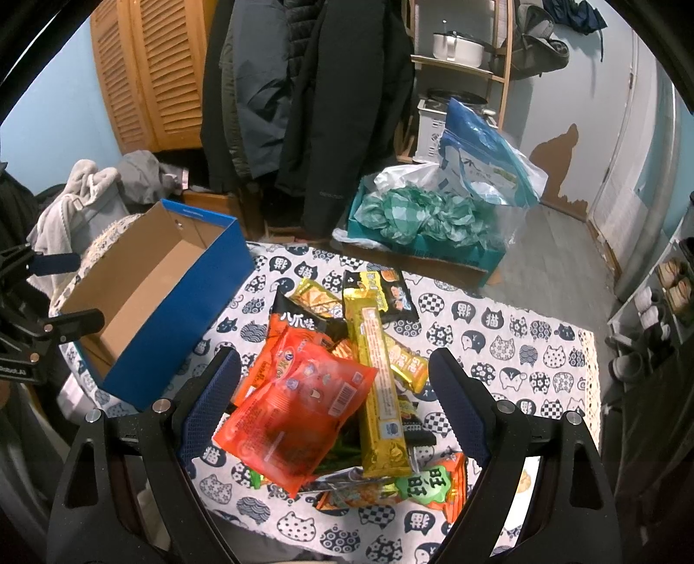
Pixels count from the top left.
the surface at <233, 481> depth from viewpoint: 23 centimetres
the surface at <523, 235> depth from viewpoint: 106 centimetres
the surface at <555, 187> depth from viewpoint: 115 centimetres
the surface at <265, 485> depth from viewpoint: 23 centimetres
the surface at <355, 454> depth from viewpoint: 22 centimetres
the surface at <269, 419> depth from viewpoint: 21 centimetres
